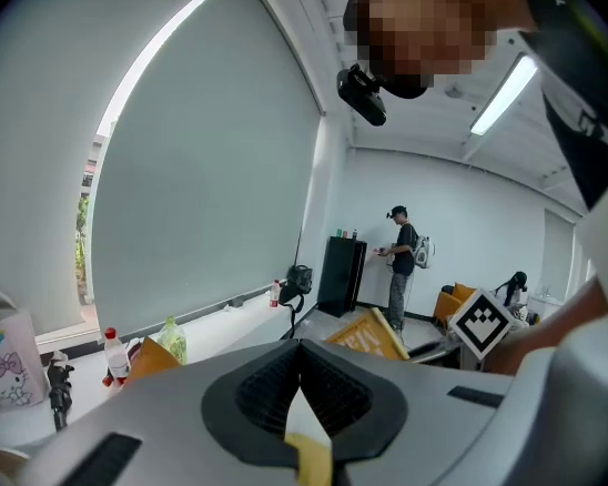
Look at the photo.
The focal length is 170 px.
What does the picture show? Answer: A wide-angle view from a gripper shows a white room with large window blinds, bottles on the sill, and a person standing by a black cabinet in the background.
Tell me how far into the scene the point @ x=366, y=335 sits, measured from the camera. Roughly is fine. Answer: 26 centimetres
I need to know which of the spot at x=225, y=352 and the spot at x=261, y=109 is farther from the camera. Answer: the spot at x=261, y=109
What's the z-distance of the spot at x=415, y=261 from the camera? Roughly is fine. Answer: 192 centimetres
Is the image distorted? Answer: Yes, by a fisheye-style wide-angle lens
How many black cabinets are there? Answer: One
